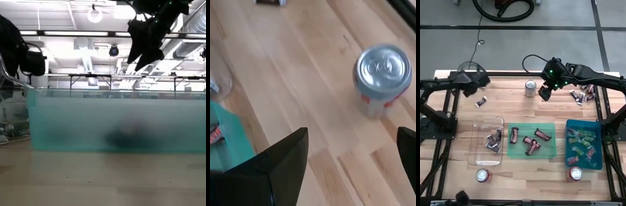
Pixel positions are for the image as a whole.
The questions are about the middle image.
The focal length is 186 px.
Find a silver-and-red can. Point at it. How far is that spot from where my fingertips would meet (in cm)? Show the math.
Where the fingertips would meet: at (355, 134), depth ~ 10.9 cm
Silver-and-red can: at (382, 79), depth ~ 18.8 cm
Ahead = object depth - fingertip depth = 18.8 - 10.9 = 7.9 cm
Right of the fingertips ~ 3.5 cm
Down from the fingertips ~ -4.2 cm
Distance = sqrt(ahead**2 + right**2 + down**2) = sqrt(7.9**2 + 3.5**2 + (-4.2)**2) = 9.6 cm
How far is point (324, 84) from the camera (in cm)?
32.7
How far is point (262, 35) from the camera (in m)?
0.370
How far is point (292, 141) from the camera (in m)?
0.085
